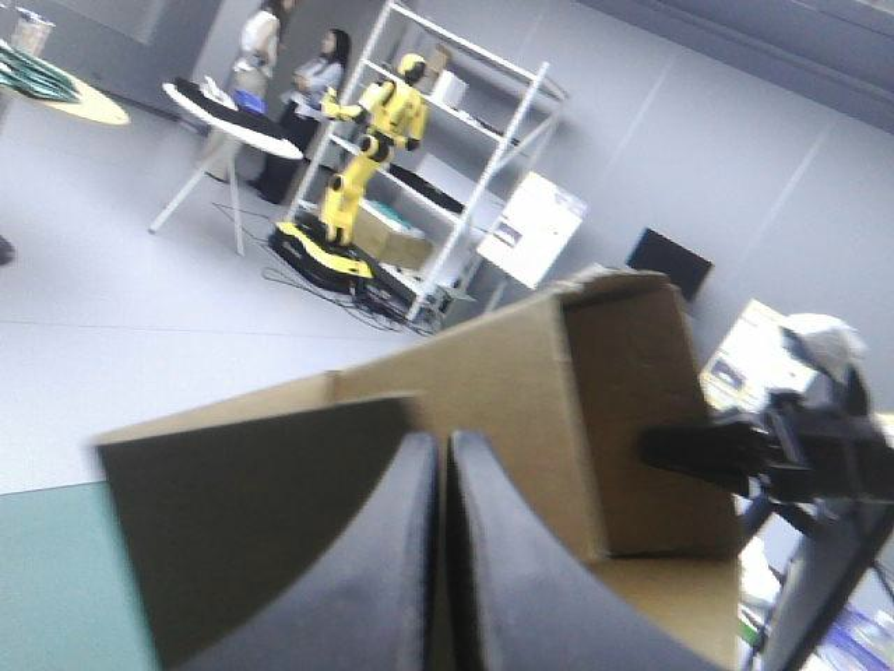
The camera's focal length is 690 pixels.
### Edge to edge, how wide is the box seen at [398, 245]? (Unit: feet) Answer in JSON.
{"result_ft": 1}

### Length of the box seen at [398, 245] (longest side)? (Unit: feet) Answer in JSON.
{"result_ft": 2}

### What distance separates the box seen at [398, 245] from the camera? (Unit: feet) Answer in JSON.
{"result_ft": 16}

